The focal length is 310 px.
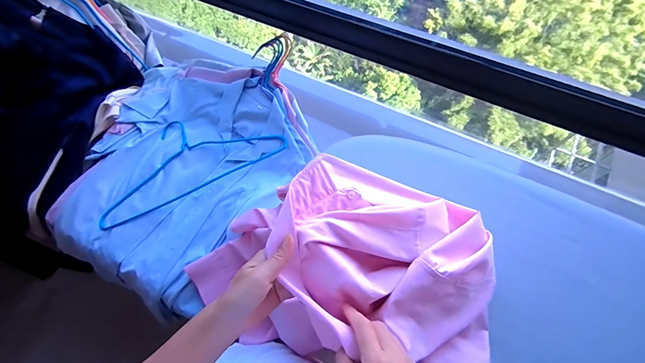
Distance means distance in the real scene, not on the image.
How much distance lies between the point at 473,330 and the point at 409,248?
147 mm

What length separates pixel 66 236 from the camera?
66.5 centimetres

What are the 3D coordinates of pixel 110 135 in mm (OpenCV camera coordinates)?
(-505, -110, 728)

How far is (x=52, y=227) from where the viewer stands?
68.4cm

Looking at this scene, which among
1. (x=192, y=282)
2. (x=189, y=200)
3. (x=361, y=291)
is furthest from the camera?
(x=189, y=200)

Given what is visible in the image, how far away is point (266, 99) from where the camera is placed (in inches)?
27.60

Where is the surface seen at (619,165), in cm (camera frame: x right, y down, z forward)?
(193.6, -10.1, 199.3)

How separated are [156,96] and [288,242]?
2.068 ft

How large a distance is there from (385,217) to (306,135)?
14.20 inches

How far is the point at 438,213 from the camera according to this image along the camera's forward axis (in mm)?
385

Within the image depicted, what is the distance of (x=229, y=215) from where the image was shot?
631 millimetres

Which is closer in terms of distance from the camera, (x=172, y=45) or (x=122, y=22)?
(x=122, y=22)

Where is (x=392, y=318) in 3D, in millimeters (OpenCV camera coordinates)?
(78, 154, 344)

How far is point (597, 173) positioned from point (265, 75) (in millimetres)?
2506

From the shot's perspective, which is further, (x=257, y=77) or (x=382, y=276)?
(x=257, y=77)

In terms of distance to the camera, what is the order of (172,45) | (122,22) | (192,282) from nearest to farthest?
(192,282) → (122,22) → (172,45)

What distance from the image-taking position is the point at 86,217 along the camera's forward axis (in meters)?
0.664

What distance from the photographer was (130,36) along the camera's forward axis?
2.651ft

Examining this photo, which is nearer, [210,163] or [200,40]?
[210,163]

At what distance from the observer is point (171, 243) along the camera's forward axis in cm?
62.8

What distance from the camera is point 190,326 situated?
331 millimetres

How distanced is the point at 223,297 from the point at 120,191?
49.7cm

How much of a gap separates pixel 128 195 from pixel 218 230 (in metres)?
0.232
